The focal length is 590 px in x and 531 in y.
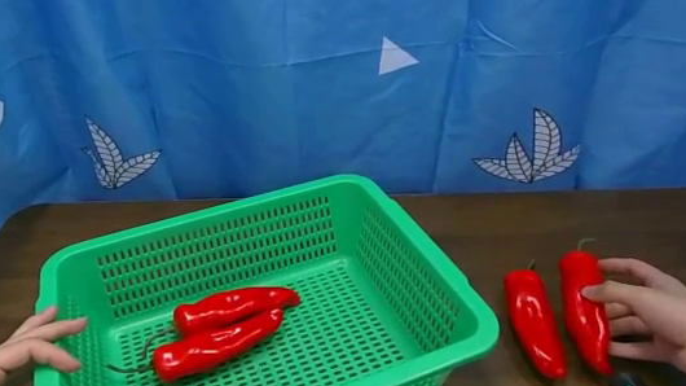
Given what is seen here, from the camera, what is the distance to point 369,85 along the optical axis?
2.410ft

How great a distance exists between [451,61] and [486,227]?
238 mm

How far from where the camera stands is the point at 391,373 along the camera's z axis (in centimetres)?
47.9

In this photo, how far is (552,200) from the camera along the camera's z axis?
0.84 m

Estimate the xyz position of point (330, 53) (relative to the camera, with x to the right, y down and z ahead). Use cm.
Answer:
(-1.4, -18.1, 68.4)

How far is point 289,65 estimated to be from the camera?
0.67 meters

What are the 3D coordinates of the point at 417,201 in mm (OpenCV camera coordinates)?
(104, 12, 876)

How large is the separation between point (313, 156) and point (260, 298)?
23.5 centimetres

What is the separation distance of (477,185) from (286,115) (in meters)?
0.27

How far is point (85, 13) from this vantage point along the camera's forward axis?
639 millimetres

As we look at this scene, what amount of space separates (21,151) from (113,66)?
16.6cm

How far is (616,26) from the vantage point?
0.69 meters

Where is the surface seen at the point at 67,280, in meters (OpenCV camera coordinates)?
(-0.260, 0.091, 0.565)

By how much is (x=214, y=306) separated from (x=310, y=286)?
0.11 metres

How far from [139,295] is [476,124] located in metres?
0.44

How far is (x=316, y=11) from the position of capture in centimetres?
64.7

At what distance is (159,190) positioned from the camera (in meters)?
0.81

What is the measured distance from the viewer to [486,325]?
50.3 centimetres
